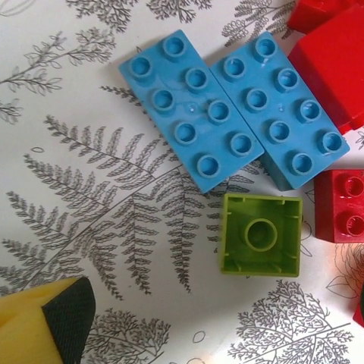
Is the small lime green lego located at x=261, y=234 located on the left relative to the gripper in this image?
no
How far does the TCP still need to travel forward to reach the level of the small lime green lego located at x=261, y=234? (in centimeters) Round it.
4 centimeters
